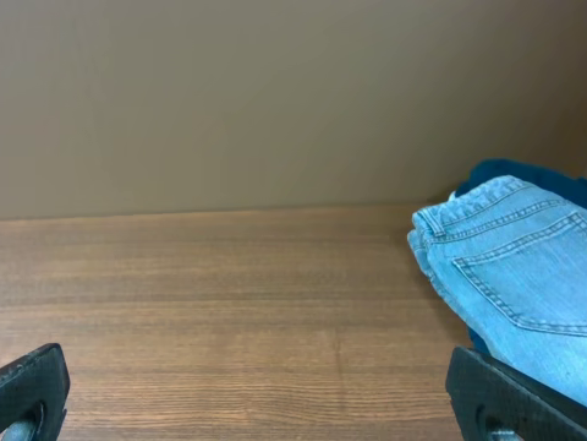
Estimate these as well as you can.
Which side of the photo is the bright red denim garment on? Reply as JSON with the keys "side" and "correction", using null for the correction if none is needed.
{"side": "right", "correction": "The denim garment is light blue, not bright red."}
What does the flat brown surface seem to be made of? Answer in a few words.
Wood, or a wood-look material
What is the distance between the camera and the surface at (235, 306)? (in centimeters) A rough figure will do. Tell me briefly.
Depth: 41 cm.
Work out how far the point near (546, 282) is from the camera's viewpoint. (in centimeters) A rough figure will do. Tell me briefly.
It's about 39 cm away.
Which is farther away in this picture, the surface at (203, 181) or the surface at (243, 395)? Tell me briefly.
The surface at (203, 181) is further away.
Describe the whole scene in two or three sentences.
A brown surface with a wood grain fills the lower part of the view, with a plain greyish wall behind it. On the right, a light blue denim garment lies with some dark blue fabric, partly cut off by the edge of the photo. Two dark gripper fingers show at the lower left and lower right.
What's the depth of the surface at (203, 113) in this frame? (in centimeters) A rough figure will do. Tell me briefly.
54 cm from the camera.
